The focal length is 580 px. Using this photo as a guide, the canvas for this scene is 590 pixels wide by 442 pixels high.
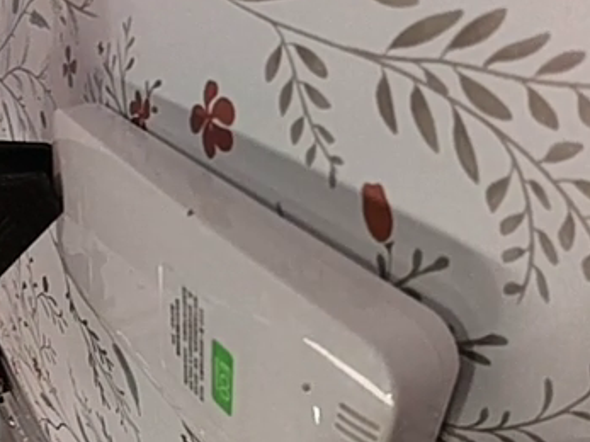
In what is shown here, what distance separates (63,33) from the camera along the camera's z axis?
0.614 ft

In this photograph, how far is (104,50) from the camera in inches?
6.34

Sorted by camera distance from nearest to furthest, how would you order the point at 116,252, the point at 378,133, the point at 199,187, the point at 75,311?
1. the point at 378,133
2. the point at 199,187
3. the point at 116,252
4. the point at 75,311

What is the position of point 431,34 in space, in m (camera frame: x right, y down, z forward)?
(0.019, -0.026, 0.077)

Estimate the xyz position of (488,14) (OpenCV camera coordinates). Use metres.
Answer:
(0.025, -0.027, 0.070)

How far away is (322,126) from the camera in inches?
3.83

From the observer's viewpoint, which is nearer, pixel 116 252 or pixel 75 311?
pixel 116 252

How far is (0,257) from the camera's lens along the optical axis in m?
0.163

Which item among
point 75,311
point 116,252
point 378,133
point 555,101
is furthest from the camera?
point 75,311

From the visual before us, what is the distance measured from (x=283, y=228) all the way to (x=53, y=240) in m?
0.169

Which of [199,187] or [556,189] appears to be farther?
[199,187]

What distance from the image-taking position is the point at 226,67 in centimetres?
11.6

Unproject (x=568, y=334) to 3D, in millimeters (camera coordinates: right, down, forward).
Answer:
(36, 15, 69)

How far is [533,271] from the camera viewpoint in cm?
7.2

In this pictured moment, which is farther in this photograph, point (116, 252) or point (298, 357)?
point (116, 252)

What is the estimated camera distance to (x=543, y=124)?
0.067 m

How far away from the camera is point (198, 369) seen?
11.0cm

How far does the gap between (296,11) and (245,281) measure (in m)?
0.047

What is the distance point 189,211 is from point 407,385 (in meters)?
0.050

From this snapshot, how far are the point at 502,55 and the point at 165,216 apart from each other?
68mm

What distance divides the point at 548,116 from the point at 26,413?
1.491 ft

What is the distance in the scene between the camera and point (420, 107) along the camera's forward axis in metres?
0.081
